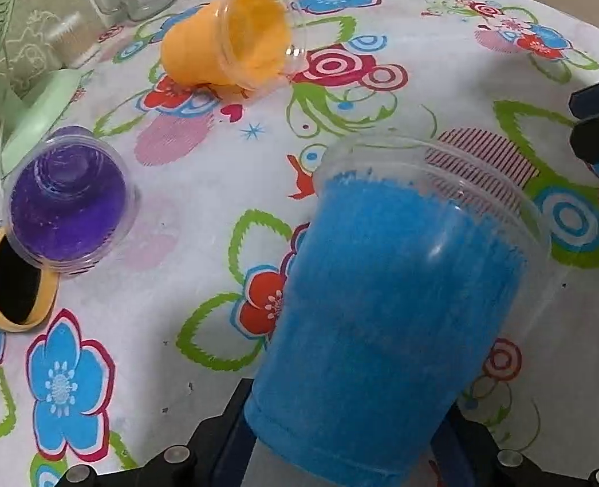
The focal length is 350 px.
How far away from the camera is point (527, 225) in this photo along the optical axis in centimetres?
13.5

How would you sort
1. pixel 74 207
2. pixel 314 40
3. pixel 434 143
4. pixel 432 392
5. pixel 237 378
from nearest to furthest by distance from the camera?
pixel 432 392, pixel 237 378, pixel 434 143, pixel 74 207, pixel 314 40

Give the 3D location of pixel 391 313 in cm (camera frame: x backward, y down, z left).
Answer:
(-7.0, 1.4, -1.9)

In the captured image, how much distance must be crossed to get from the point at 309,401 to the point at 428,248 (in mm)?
42

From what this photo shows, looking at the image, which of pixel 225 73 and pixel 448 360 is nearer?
pixel 448 360

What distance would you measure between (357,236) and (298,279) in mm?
18

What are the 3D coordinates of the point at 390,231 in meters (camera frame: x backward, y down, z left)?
(-0.074, -0.003, -0.019)

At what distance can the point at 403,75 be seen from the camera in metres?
0.20

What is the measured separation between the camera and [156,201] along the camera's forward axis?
19.5 centimetres

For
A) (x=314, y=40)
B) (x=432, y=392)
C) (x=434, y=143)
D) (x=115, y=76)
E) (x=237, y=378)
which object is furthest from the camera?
(x=115, y=76)

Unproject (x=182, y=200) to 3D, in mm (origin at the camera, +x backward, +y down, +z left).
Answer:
(-189, -25, 65)

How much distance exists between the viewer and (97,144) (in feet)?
0.50

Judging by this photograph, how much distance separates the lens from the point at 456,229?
0.231 feet

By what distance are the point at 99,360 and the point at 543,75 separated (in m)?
0.33

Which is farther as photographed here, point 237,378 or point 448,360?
point 237,378

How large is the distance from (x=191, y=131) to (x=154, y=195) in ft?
0.17

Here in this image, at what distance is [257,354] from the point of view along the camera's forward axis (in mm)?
139

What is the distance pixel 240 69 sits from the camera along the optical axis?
19.2 cm

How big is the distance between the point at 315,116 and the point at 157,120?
123 mm

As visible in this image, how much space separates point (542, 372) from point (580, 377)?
0.064ft

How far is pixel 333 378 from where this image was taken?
0.07m

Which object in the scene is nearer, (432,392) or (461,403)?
(432,392)

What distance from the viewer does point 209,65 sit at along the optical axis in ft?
0.63
